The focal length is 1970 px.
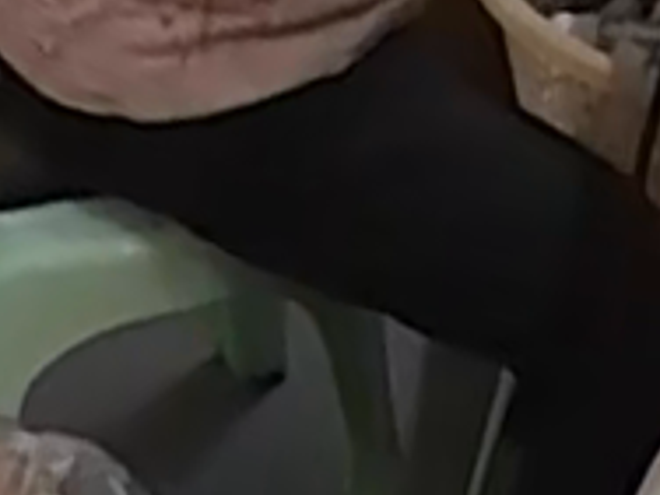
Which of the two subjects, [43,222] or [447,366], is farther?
[447,366]

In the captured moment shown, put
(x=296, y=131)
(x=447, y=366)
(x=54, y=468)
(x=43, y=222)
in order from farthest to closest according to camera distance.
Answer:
1. (x=447, y=366)
2. (x=43, y=222)
3. (x=296, y=131)
4. (x=54, y=468)

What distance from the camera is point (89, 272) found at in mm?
1114

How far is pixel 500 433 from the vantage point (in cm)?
111.6

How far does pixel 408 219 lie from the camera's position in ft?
3.289

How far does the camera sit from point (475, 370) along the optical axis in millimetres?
1371

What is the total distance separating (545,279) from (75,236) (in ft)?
0.905

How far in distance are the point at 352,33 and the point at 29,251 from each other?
23.8cm

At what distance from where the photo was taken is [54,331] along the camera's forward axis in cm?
113.6

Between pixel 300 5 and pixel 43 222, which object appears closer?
pixel 300 5

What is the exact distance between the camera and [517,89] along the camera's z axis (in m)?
1.075

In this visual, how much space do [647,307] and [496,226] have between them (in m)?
0.089

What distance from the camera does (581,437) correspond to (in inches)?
41.99

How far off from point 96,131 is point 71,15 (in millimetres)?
63

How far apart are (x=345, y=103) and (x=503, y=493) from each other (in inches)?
10.80

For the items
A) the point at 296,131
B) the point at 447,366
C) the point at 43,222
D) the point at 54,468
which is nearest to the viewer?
the point at 54,468

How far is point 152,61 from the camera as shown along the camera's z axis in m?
1.003

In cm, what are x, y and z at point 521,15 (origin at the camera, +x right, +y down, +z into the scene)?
(10.2, -12.4, 104.8)

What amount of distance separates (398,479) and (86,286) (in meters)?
0.401

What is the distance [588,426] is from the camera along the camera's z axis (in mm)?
1055

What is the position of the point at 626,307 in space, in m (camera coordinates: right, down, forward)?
(0.144, 0.029, 0.956)

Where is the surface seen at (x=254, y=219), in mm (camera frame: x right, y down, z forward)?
(-39, -15, 1047)
